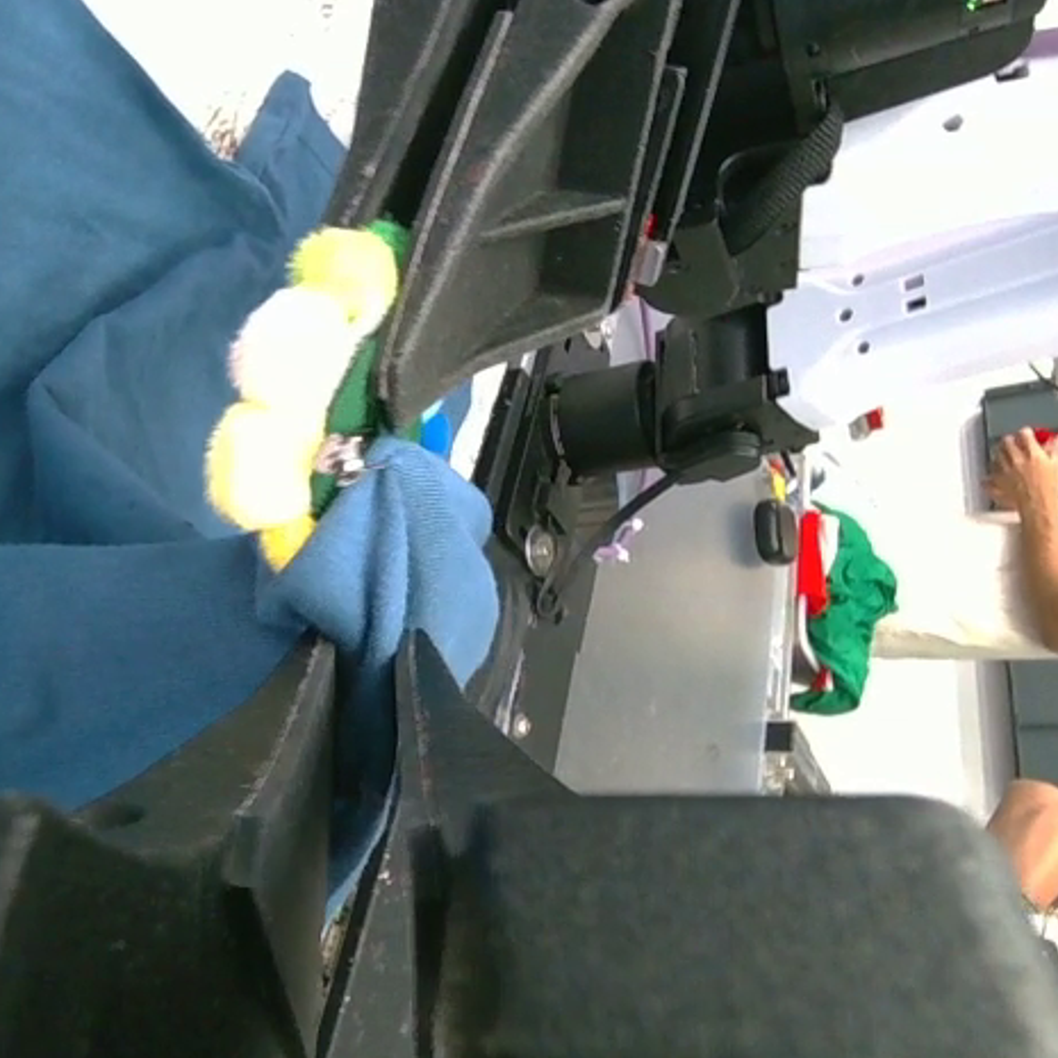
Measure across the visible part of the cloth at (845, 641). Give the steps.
True span ~ 24.5 cm
Opposite edges: (834, 712), (863, 530)
Span in pixels = sqrt((863 - 834)**2 + (712 - 530)**2) = 184 px
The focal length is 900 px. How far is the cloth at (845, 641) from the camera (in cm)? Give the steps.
Depth = focal length * true span / span in pixels = 900 * 24.5 / 184 = 119.8 cm
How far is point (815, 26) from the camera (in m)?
0.22
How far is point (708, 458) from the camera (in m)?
0.46
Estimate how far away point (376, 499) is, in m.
0.14
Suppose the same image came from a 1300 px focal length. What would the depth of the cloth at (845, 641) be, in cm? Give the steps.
Depth = focal length * true span / span in pixels = 1300 * 24.5 / 184 = 173.1 cm
